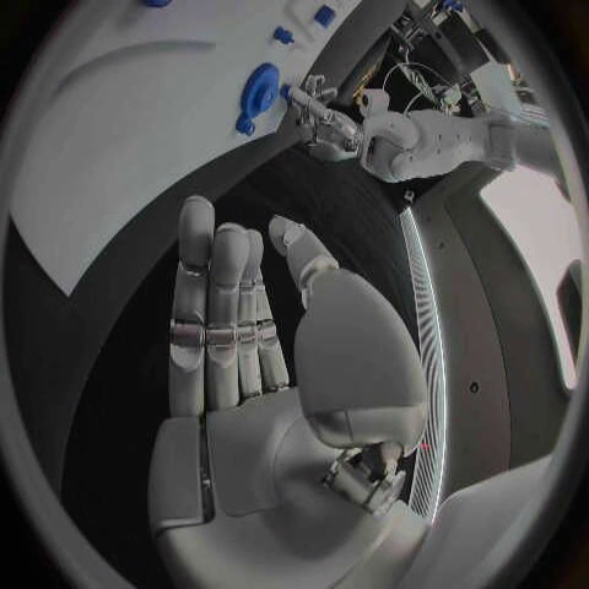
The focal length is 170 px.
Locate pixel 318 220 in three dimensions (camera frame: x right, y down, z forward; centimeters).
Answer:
(18.7, -38.2, 102.1)

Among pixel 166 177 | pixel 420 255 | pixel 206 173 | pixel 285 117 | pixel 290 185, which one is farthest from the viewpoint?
pixel 420 255

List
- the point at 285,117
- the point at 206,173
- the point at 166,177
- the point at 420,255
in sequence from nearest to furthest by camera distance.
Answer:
the point at 166,177 < the point at 206,173 < the point at 285,117 < the point at 420,255

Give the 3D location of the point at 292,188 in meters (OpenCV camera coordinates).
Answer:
(0.020, -0.539, 0.975)

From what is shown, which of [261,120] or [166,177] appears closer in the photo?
[166,177]

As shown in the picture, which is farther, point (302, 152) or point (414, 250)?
point (414, 250)

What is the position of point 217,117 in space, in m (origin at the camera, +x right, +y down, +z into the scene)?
(-0.076, -0.151, 0.128)

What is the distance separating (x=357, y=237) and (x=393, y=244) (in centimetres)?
82.1

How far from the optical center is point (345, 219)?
48.19 inches

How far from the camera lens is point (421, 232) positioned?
6.182 feet

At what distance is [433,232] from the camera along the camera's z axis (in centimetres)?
164.0

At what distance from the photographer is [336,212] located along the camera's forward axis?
3.862 feet

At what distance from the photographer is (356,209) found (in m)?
1.39

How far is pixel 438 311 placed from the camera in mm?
1289

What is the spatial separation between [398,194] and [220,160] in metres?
3.04

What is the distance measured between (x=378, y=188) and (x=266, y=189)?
82.43 inches

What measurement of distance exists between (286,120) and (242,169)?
15.4 centimetres

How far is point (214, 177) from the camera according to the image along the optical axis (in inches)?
8.62

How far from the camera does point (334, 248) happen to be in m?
1.03

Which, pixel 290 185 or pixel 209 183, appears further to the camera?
pixel 290 185

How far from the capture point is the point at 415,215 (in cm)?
210.4

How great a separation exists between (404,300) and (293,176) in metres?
1.41

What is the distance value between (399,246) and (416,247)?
373 millimetres
